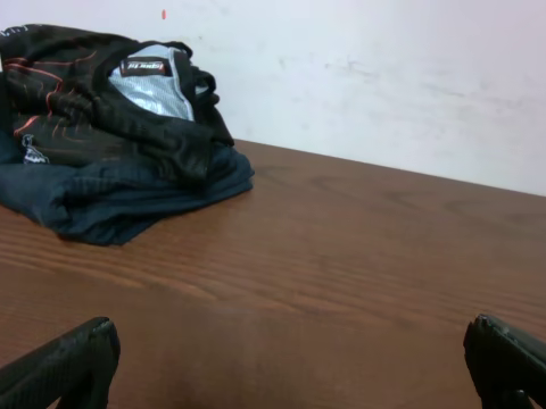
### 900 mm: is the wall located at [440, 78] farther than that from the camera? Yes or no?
No.

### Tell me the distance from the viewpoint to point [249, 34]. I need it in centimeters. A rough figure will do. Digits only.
54

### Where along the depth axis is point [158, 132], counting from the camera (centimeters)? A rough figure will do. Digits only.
38

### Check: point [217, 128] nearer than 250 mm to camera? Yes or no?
No.

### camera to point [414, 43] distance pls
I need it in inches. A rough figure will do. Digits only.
21

